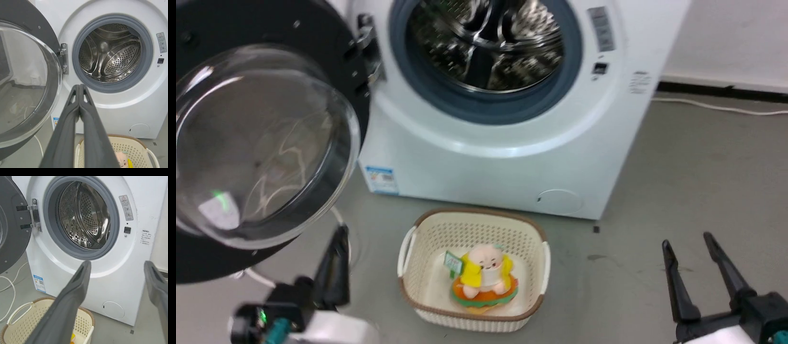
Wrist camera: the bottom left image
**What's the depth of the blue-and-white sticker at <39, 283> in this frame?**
828 millimetres

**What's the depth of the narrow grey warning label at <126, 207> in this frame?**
409 millimetres

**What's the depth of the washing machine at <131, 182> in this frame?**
356 millimetres

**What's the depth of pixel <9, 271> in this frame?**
1137 millimetres

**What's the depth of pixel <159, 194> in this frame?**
327 millimetres

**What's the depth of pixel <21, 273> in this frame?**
1105 millimetres

